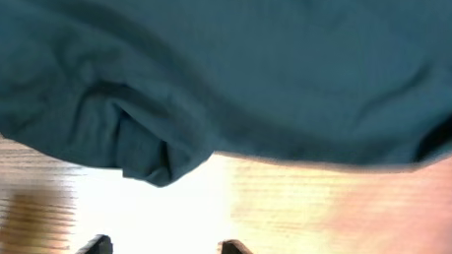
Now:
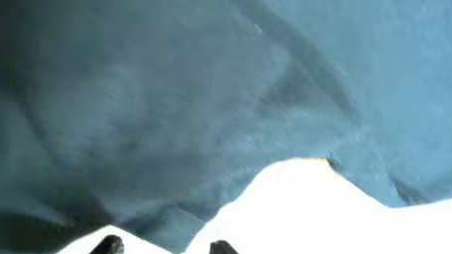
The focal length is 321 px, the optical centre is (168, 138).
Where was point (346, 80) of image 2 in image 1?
[215, 85]
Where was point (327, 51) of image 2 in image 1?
[196, 71]
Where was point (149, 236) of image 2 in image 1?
[117, 168]
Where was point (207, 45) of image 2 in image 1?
[127, 74]
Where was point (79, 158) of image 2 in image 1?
[79, 125]
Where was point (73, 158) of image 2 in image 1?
[77, 125]
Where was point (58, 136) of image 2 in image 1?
[70, 115]
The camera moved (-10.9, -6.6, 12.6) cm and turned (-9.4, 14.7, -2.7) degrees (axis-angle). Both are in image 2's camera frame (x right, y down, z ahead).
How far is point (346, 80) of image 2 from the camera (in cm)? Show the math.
In image 1: (215, 85)
Lens distortion: small
Without the rotation = (215, 85) rotated by (9.4, -14.7, 2.7) degrees = (136, 30)
Parallax in x = 136 − 346 = -210 px
Pixels from centre = 136 − 168 = -32 px
Depth = (focal length × move right − pixels from centre × move ahead) ÷ parallax = (321 × (-10.9) − (-32) × 12.6) ÷ (-210) = (-3498.9 − (-403.2)) ÷ (-210) = -3095.7 ÷ (-210) = 14.7 cm
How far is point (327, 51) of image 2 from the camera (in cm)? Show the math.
In image 1: (196, 71)
Lens distortion: small
Without the rotation = (196, 71) rotated by (9.4, -14.7, 2.7) degrees = (117, 12)
Parallax in x = 117 − 327 = -210 px
Pixels from centre = 117 − 168 = -51 px
Depth = (focal length × move right − pixels from centre × move ahead) ÷ parallax = (321 × (-10.9) − (-51) × 12.6) ÷ (-210) = (-3498.9 − (-642.6)) ÷ (-210) = -2856.3 ÷ (-210) = 13.6 cm
